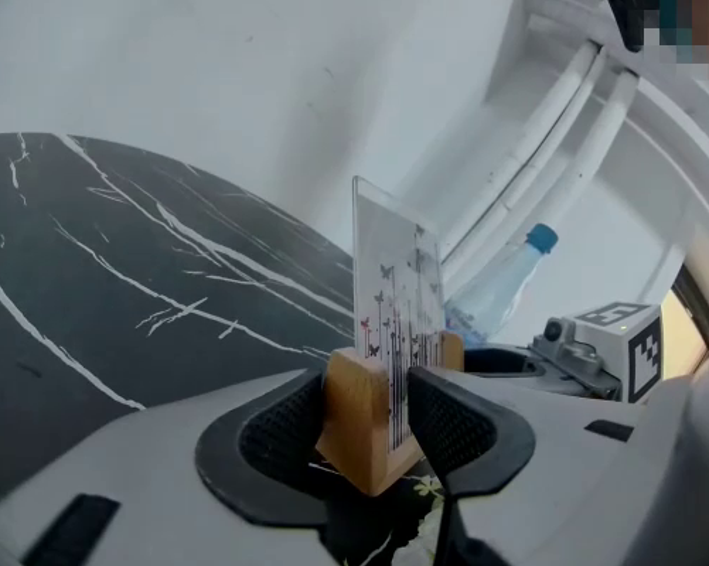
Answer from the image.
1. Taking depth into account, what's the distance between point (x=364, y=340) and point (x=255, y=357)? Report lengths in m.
approximately 0.086 meters
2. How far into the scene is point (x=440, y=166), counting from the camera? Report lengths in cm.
approximately 76.3 centimeters
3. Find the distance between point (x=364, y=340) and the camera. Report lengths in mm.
approximately 103 millimeters
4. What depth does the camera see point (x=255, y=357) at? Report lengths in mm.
approximately 140 millimeters
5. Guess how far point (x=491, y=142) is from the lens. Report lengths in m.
approximately 0.675 meters
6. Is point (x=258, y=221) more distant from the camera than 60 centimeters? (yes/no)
no
